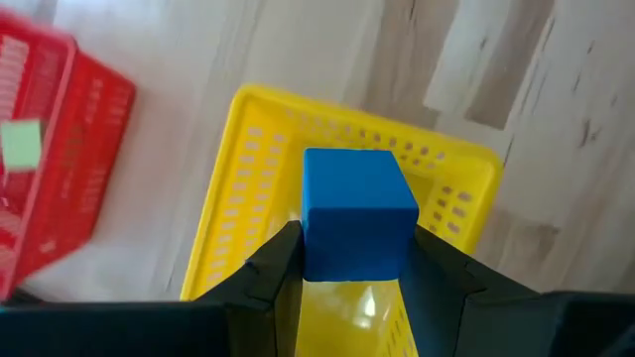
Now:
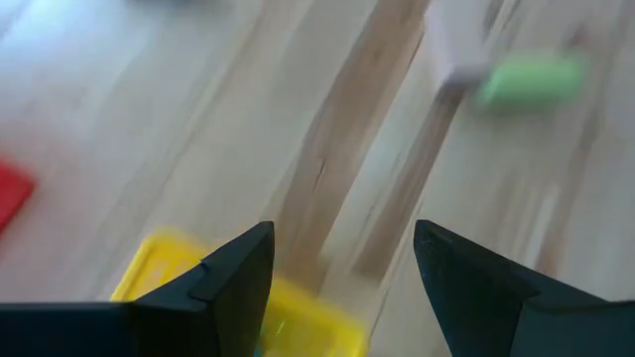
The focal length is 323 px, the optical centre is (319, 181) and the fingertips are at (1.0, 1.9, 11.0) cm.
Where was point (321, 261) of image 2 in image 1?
[427, 110]
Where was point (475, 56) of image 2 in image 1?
out of view
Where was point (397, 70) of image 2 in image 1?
out of view
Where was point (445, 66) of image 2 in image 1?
out of view
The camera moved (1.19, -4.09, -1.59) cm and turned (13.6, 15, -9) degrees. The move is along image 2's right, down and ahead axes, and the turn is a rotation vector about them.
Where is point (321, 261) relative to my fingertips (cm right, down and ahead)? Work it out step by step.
Match in image 1: (427, 110)
Lens distortion: small
Corrected for the turn = (427, 110) rotated by (-13.6, -15, 9) degrees = (341, 200)
Shift in y = 200 - 261 = -61 px
Pixels from centre = 200 - 181 = 19 px
Depth = (focal length * move down - pixels from centre * move ahead) / shift = (323 * (-4.09) - 19 * (-1.59)) / (-61) = (-1321.07 - (-30.21)) / (-61) = -1290.86 / (-61) = 21.2 cm
Right of the camera = (x - centre x) * depth / focal length = (321 - 319) * 21.2 / 323 = 0.1 cm
Down from the camera = (y - centre y) * depth / focal length = (261 - 181) * 21.2 / 323 = 5.3 cm
From the fingertips = (right, down, depth) - fingertips = (0.1, 5.3, 21.2) - (1.0, 1.9, 11.0) = (-0.9, 3.4, 10.2) cm
Would the fingertips close on that exact spot? no
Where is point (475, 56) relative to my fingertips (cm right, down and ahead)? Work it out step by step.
Match in image 1: out of view, so can't triangulate
Depth by eye ~ 20.8 cm
Right of the camera ~ 10.2 cm
Down from the camera ~ -8.2 cm
From the fingertips = (right, down, depth) - fingertips = (10.2, -8.2, 20.8) - (1.0, 1.9, 11.0) = (9.2, -10.1, 9.8) cm
Would the fingertips close on that exact spot? no
